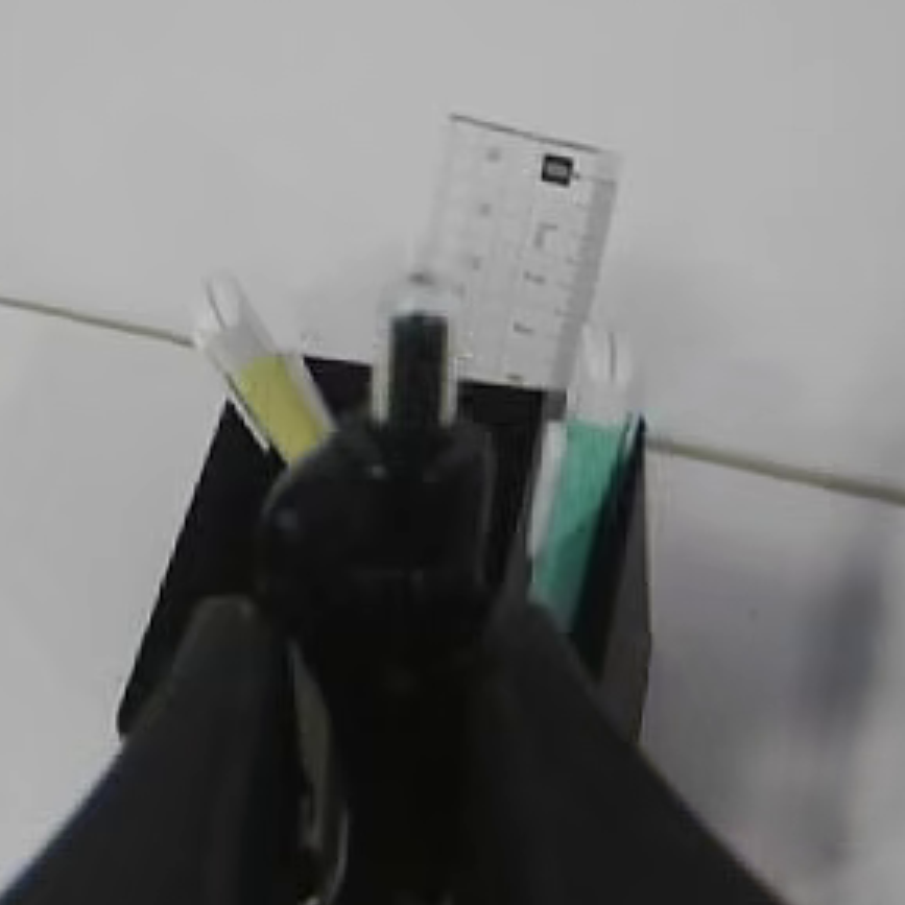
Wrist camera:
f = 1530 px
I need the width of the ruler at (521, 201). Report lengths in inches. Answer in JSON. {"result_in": 1.1}
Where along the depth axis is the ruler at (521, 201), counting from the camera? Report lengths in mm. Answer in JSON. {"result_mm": 252}
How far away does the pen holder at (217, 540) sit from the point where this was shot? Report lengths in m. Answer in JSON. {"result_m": 0.267}
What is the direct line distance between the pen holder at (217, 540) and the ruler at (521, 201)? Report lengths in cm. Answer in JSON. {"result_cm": 7.9}
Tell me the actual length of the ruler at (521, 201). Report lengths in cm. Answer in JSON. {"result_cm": 4.4}
